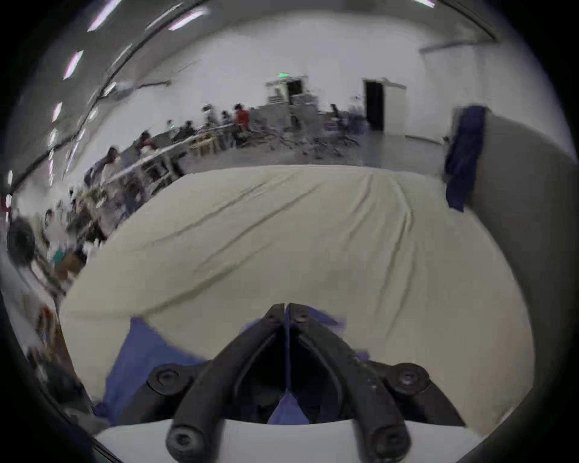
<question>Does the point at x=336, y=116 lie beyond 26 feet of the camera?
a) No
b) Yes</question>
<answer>a) No</answer>
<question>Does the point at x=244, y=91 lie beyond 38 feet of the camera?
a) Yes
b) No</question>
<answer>b) No</answer>
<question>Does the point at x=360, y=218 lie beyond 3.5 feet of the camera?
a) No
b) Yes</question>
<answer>a) No</answer>
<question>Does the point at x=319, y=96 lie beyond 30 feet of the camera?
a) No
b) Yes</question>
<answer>a) No</answer>
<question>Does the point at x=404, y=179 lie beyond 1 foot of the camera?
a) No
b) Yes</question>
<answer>b) Yes</answer>
